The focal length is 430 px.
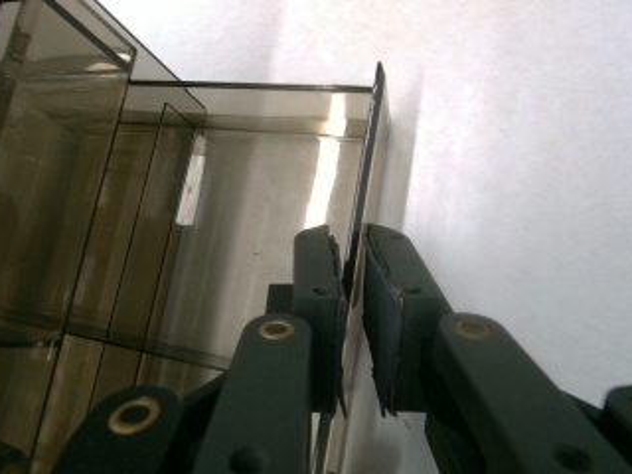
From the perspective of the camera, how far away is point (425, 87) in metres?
0.131

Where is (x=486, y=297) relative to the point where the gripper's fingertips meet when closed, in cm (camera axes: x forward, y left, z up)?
(0.0, -3.9, -0.8)

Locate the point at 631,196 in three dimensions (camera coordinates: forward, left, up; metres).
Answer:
(0.110, -0.080, 0.010)

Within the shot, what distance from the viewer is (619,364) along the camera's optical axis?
0.103 meters

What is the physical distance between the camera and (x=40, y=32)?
0.087 meters

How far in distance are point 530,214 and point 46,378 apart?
0.396 feet

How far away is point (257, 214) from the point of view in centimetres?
12.9

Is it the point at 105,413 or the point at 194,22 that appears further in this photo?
the point at 194,22

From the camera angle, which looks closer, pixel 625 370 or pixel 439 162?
pixel 625 370

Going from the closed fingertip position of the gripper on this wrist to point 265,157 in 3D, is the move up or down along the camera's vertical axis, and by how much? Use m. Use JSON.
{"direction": "up", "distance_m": 0.032}

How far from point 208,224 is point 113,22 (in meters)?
0.060

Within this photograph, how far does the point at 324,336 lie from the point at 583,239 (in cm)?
7.7

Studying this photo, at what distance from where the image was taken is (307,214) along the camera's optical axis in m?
0.118

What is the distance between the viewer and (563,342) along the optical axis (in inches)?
4.22

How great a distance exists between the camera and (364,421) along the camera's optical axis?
10.2 cm

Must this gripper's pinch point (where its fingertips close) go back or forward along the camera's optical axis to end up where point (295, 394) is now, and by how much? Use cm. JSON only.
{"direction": "back", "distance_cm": 5.8}

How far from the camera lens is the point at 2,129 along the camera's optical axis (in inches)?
3.20

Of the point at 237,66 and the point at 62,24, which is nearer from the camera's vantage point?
the point at 62,24

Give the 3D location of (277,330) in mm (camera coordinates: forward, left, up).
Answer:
(69, 6, -15)

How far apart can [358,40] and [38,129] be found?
99 mm

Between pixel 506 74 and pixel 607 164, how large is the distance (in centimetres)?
3.7

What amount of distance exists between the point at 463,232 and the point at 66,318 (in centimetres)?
9.9

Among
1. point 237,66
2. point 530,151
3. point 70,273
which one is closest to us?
point 70,273

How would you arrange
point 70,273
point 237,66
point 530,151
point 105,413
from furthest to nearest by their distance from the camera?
point 237,66 > point 530,151 > point 70,273 > point 105,413

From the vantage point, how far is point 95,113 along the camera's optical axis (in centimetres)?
10.2

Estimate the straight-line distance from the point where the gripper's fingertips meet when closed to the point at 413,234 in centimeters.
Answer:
2.5

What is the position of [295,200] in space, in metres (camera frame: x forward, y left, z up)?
(0.121, 0.006, 0.010)
